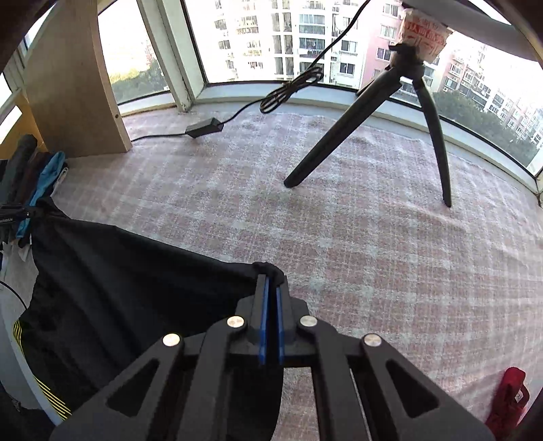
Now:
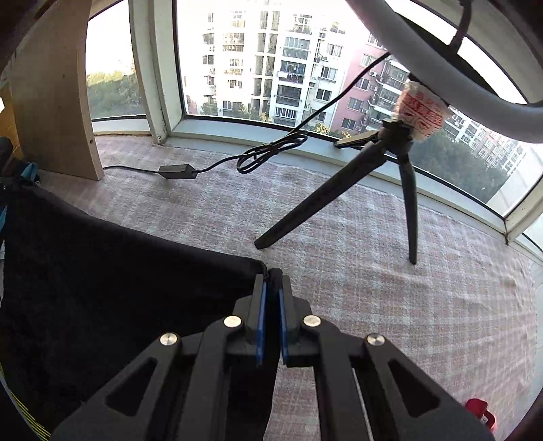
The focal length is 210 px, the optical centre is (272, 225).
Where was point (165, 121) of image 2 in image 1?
[188, 91]
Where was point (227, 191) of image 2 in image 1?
[254, 140]
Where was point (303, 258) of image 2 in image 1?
[335, 195]
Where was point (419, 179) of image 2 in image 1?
[446, 126]
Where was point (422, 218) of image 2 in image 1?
[453, 164]
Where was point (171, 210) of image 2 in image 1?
[199, 163]
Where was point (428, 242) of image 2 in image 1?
[462, 187]
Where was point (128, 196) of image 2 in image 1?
[156, 159]
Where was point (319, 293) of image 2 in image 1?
[353, 229]
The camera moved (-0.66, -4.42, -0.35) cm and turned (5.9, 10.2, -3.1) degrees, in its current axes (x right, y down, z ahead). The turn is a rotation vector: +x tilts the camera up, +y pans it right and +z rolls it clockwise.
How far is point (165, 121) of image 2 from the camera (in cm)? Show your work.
Same point in image 1: (188, 91)
Lens distortion: too large to triangulate
Estimated depth ≈ 31.0 cm
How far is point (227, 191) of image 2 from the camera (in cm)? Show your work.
Same point in image 1: (254, 140)
Lens distortion: too large to triangulate
Estimated depth ≈ 27.7 cm
